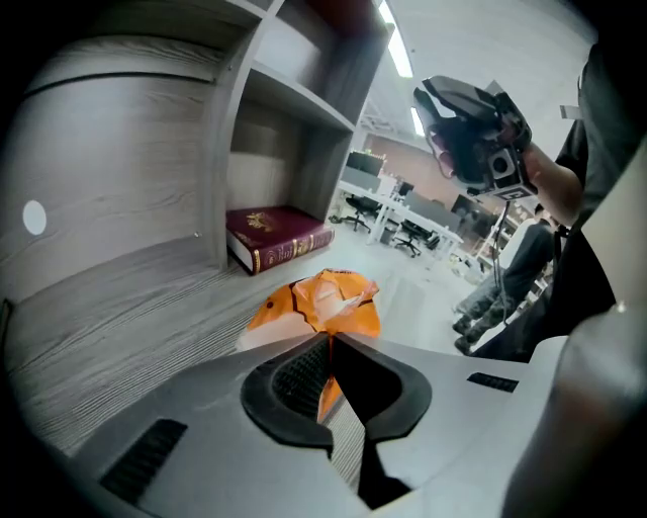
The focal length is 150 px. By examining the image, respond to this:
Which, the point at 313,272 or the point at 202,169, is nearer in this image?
the point at 202,169

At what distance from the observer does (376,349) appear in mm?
81

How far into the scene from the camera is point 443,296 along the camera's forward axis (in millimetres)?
1871

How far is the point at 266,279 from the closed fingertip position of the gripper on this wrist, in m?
0.160

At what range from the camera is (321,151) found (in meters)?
0.325

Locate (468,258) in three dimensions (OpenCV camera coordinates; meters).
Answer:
(3.607, -0.014, 3.082)

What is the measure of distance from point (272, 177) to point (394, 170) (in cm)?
480.9

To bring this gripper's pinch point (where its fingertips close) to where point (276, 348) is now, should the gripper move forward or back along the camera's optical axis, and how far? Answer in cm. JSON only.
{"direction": "back", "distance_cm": 2.6}

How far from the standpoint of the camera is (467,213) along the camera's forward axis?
3060 mm

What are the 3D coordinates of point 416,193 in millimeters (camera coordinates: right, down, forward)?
(1201, -883, 1807)

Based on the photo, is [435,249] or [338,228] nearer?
[338,228]

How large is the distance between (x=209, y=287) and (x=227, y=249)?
0.087m

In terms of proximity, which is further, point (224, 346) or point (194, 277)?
point (194, 277)

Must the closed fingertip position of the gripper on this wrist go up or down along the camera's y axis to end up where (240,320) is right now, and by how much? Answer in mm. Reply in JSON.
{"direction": "down", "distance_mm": 20}

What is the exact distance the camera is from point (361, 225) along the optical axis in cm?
313.3

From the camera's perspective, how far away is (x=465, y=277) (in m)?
2.724

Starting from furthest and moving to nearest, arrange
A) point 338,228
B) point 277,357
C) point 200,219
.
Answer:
point 338,228 → point 200,219 → point 277,357

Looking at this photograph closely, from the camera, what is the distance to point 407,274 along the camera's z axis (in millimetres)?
2086

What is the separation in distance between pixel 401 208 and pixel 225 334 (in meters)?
2.272

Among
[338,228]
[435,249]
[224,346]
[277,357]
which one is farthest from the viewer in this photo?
[435,249]

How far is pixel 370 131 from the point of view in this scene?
12.279ft

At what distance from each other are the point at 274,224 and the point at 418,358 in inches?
12.09

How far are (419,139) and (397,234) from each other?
296.4 cm

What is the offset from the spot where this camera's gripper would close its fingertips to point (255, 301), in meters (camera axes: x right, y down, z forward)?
(-0.104, 0.004, 0.081)

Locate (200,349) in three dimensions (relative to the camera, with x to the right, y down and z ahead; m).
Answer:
(-0.131, 0.094, 0.119)

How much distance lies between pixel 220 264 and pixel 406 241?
10.356ft

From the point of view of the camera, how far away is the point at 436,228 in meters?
1.720
